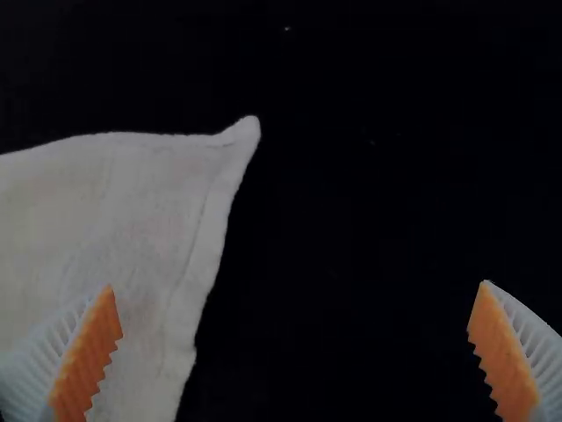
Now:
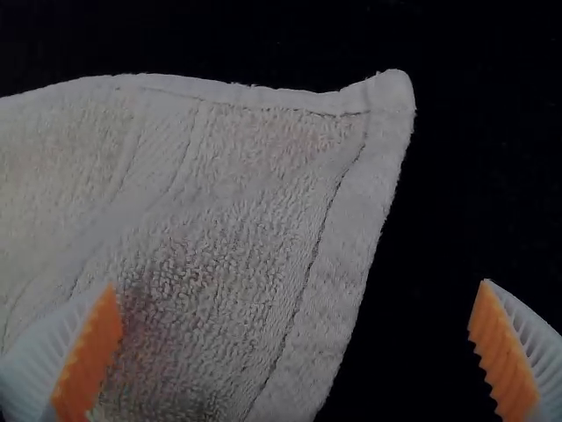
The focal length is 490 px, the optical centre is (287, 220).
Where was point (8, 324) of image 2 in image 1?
[33, 288]
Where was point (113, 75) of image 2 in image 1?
[92, 134]
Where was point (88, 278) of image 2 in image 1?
[85, 249]
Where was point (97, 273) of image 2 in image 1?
[91, 246]
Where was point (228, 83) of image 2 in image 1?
[161, 134]
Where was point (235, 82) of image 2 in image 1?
[166, 133]
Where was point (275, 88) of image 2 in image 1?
[187, 135]
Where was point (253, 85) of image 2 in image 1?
[175, 134]
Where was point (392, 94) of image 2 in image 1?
[247, 130]
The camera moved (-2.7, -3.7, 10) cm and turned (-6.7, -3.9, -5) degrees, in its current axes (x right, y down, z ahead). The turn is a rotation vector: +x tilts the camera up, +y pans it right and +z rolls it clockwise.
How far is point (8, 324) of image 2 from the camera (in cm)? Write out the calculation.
In image 1: (33, 288)
Lens distortion: too large to triangulate
Depth by eye ≈ 13.4 cm
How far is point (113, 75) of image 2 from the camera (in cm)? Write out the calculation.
In image 1: (92, 134)
Lens distortion: too large to triangulate
Depth by eye ≈ 16.7 cm
